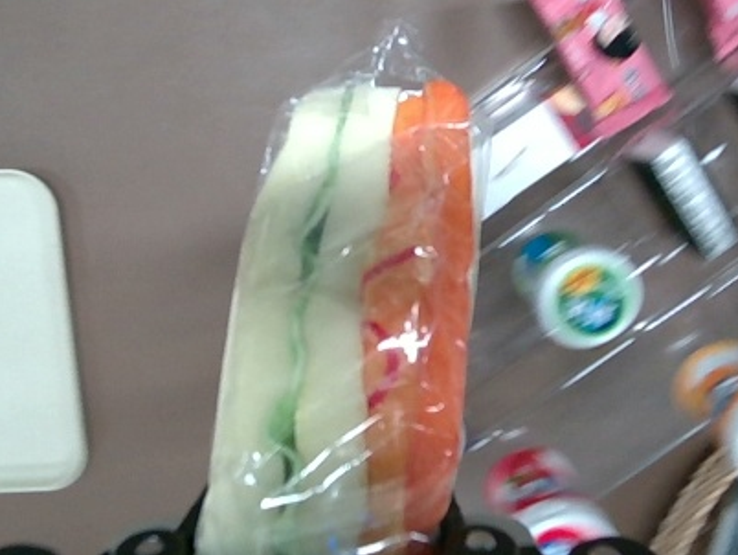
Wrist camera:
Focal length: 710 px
Of the surface at (516, 511) and the surface at (680, 342), which sits deeper in the scene? Return JSON. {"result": "surface at (680, 342)"}
How far from the surface at (428, 225) is the surface at (718, 541) (cm)? Return JSON. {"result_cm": 53.7}
So how far away from us is the surface at (582, 85) in this picture (cm)? Return JSON. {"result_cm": 47.2}
Tell me the depth offset from the surface at (428, 225) to the surface at (195, 107). Answer in cm. Return JSON. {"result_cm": 41.1}
